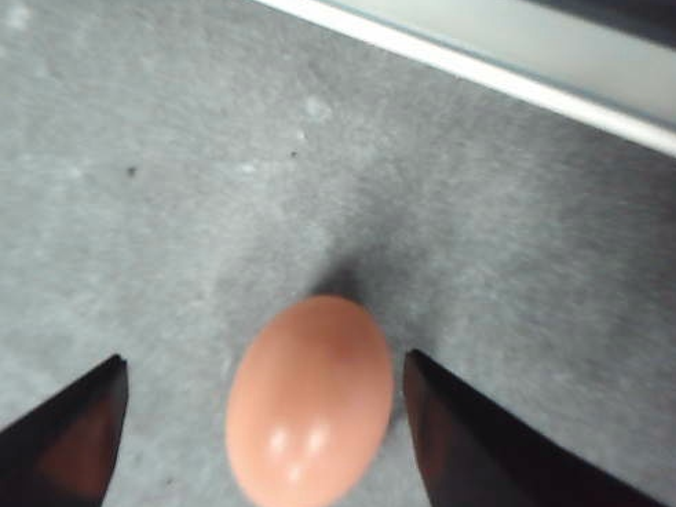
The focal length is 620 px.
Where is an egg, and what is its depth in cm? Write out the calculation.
Location: (309, 402)
Edges: (234, 376), (381, 437)
Size in pixels = √((381 − 234)² + (437 − 376)²) = 159 px
Actual size ≈ 4.2 cm
Distance from the camera = focal length × actual size / size in pixels = 620 × 4.2 / 159 = 16.4 cm
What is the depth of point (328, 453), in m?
0.152
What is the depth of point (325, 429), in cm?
15.2
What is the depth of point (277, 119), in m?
0.208
